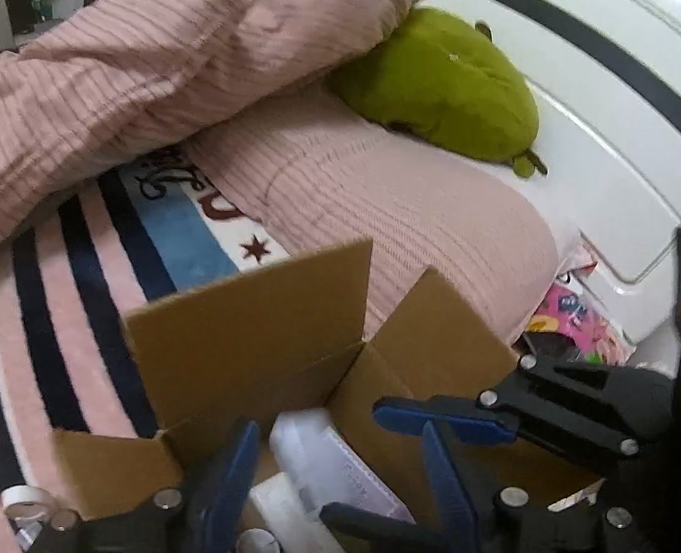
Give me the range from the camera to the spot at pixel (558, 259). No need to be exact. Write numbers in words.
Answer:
Eighteen inches
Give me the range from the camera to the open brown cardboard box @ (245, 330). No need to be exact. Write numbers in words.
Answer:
Seven inches
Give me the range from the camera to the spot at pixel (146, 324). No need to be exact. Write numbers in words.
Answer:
Five inches
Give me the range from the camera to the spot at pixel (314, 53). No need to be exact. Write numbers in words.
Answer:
Sixteen inches
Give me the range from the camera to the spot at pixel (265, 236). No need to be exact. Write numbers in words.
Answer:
Seventeen inches
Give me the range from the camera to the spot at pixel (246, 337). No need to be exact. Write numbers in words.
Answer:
Seven inches
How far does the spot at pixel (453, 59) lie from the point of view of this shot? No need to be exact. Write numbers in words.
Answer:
Eighteen inches
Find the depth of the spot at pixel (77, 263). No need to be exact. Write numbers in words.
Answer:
Thirteen inches
